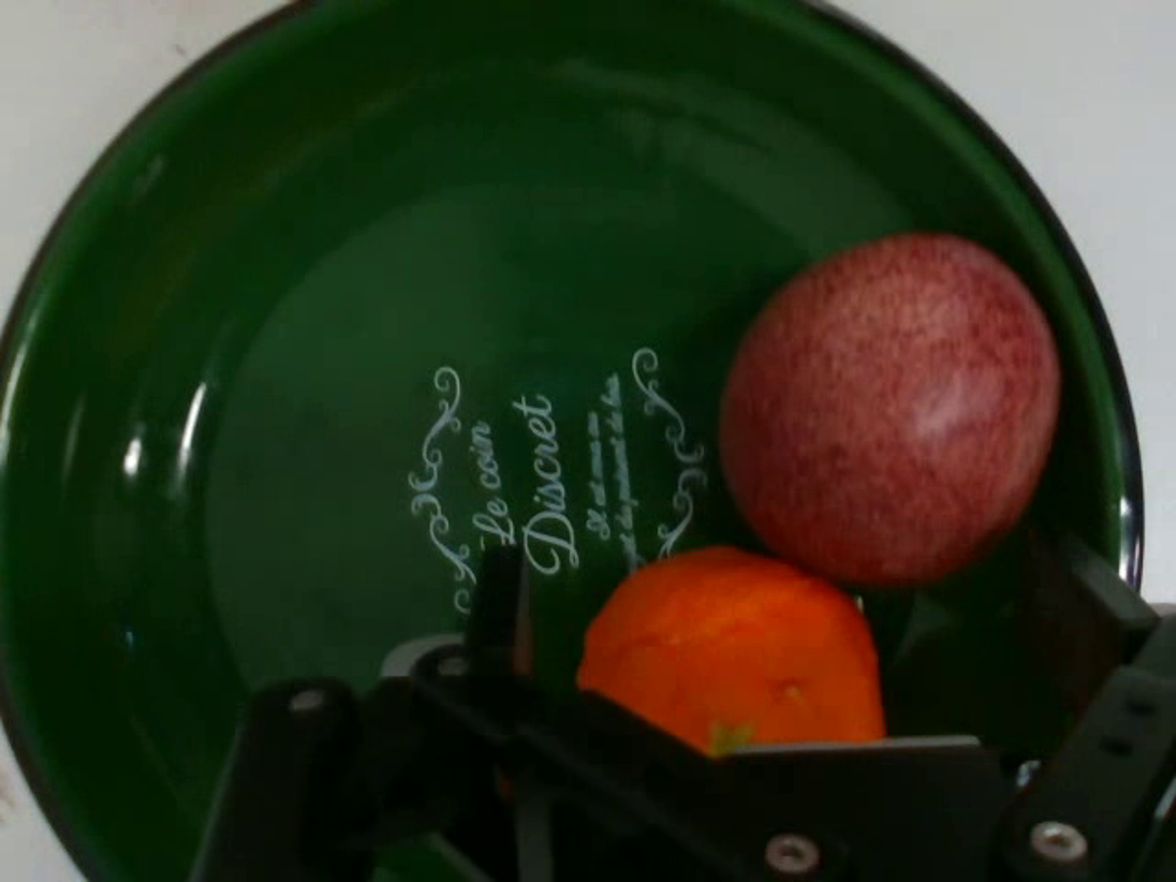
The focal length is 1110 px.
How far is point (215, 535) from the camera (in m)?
0.245
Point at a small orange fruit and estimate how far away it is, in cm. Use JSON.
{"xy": [728, 647], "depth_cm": 17.8}
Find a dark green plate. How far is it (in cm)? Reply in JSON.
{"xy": [397, 302], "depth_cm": 24.4}
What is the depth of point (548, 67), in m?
0.231
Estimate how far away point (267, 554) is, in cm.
24.5
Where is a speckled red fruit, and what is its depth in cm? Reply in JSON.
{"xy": [895, 377], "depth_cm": 17.9}
